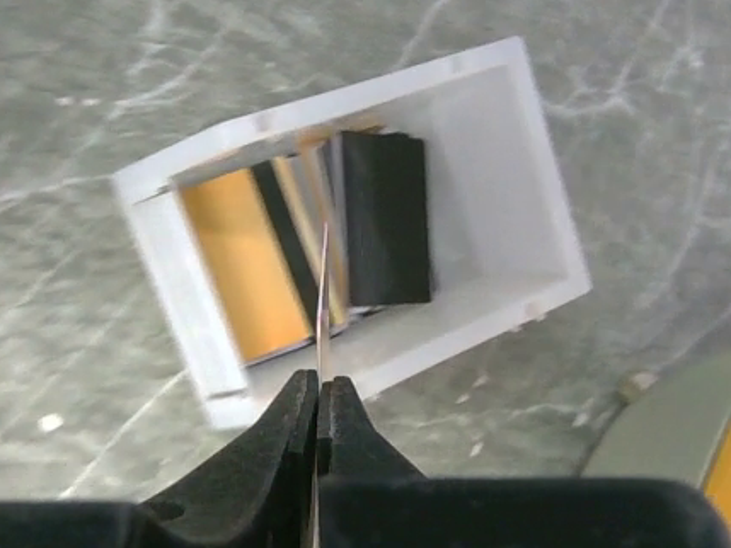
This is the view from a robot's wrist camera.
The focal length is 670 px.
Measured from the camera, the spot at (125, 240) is 31.0cm away.
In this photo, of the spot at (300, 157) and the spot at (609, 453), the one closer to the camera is the spot at (300, 157).
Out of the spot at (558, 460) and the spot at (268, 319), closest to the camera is the spot at (268, 319).
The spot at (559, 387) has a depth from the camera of 40.6cm.
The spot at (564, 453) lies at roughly 40.9cm from the camera.
